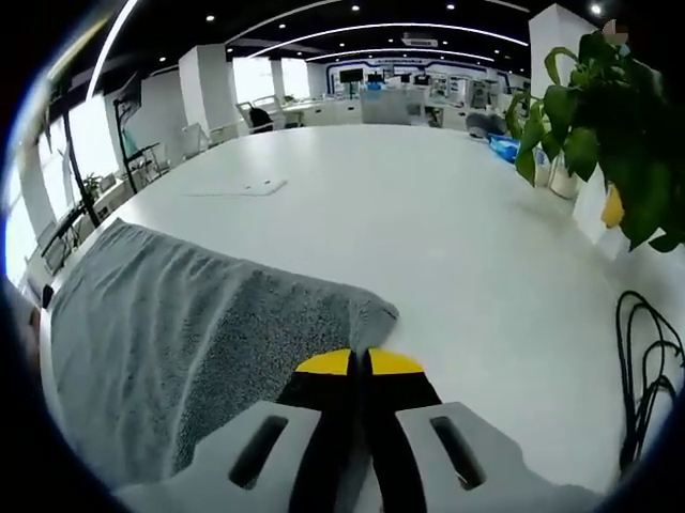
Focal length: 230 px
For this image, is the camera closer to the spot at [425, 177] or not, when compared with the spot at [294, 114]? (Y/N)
Y.
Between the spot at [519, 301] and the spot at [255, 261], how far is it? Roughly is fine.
Around 229 millimeters.
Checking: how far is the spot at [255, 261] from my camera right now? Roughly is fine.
Around 194 millimeters.
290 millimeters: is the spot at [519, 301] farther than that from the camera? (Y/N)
N.
